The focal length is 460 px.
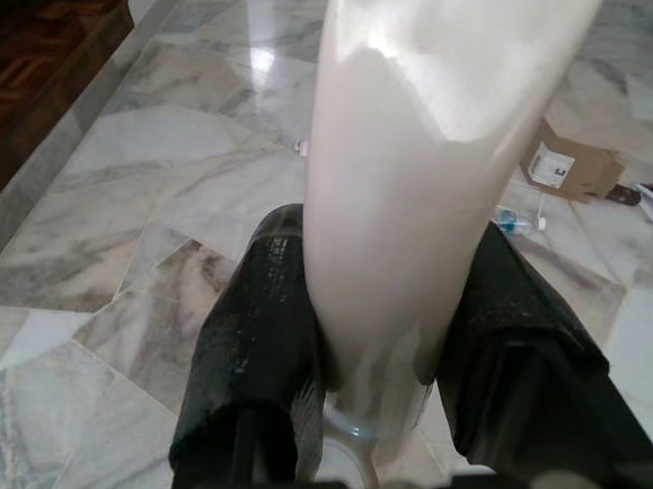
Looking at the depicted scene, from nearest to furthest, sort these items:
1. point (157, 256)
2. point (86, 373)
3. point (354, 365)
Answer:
point (354, 365) < point (86, 373) < point (157, 256)

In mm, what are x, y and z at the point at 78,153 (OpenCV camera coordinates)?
(-682, -249, 1220)

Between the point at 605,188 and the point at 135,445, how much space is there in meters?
1.144

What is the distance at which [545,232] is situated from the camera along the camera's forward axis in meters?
1.071

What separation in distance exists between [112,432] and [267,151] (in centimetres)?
76.0

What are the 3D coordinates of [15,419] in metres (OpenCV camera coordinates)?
(-0.546, 0.307, 0.789)

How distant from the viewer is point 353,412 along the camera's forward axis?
3.00 inches

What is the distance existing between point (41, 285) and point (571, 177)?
1233 millimetres

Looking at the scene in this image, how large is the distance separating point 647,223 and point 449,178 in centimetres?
126.7

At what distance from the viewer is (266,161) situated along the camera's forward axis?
47.31 inches

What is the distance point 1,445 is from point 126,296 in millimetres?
318

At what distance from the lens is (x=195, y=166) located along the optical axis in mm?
1190

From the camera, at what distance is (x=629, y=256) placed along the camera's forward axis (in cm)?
103.9

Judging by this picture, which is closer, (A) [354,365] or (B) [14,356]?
(A) [354,365]

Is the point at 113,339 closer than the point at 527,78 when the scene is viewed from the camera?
No

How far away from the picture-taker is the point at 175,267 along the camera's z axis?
0.983 meters

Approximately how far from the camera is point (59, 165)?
1173mm

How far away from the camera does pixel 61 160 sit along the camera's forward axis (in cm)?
117.7

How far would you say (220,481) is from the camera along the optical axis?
0.267 feet

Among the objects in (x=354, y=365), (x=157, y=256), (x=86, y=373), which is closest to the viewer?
(x=354, y=365)

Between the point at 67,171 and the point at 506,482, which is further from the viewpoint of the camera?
the point at 67,171

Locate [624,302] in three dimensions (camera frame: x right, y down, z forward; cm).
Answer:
(61.9, 12.0, 96.2)
